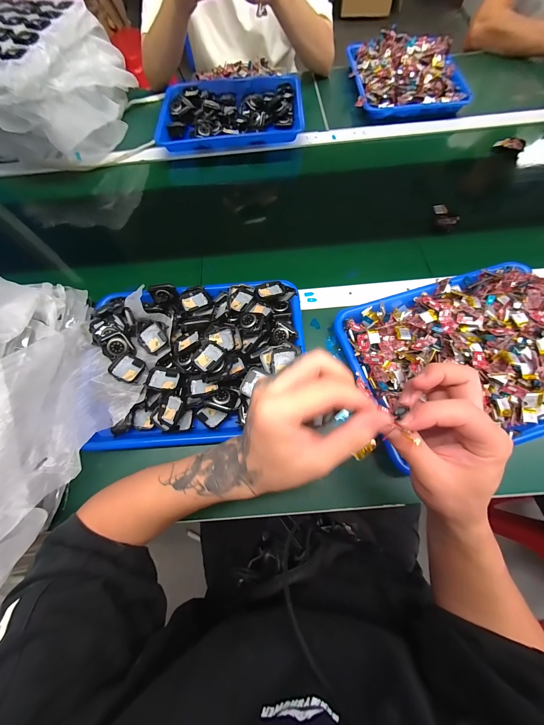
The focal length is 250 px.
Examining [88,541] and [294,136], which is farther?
[294,136]

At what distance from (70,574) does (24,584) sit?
38 millimetres

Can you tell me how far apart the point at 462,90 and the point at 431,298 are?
57.9cm

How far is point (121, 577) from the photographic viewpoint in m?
0.245

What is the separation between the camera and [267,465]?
7.12 inches

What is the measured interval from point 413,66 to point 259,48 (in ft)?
1.317

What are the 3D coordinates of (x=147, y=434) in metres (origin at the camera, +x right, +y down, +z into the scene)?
(-0.178, 0.102, 0.358)

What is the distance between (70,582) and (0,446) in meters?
0.161

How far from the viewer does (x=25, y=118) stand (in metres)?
0.473

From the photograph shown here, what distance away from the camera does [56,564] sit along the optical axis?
231mm

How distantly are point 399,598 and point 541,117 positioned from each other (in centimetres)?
107.2

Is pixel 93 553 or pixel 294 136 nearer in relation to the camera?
pixel 93 553

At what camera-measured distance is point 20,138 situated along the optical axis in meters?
0.520

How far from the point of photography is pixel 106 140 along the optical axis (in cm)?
57.5

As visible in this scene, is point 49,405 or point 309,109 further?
point 309,109

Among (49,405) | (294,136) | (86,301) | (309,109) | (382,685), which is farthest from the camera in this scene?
(309,109)

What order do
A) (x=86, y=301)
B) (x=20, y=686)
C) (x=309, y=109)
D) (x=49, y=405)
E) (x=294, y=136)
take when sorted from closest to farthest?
(x=20, y=686) → (x=49, y=405) → (x=86, y=301) → (x=294, y=136) → (x=309, y=109)

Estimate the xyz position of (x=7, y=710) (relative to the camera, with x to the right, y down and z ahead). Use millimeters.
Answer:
(-172, 227, 164)

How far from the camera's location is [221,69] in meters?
0.632

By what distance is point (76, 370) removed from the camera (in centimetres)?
36.2

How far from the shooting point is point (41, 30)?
0.470 metres

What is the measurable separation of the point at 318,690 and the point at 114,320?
47.7cm

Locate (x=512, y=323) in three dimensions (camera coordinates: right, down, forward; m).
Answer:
(0.341, -0.055, 0.356)
